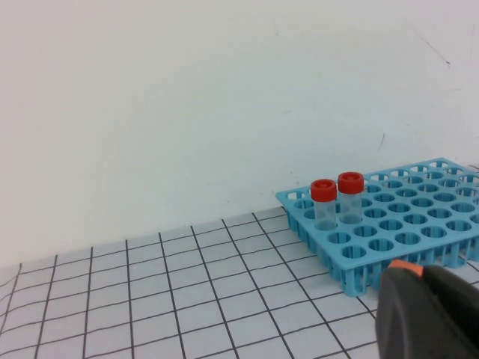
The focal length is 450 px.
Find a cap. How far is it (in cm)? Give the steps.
Location: (323, 188)
Edge pixels: (310, 190), (336, 190)
Size in the image = 336 - 310 = 26 px
Actual size ≈ 2.9 cm
Distance from the camera = focal length * actual size / size in the image = 450 * 2.9 / 26 = 50.2 cm
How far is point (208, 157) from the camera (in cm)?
66.0
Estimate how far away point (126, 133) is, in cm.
61.5
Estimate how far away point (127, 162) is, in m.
0.630
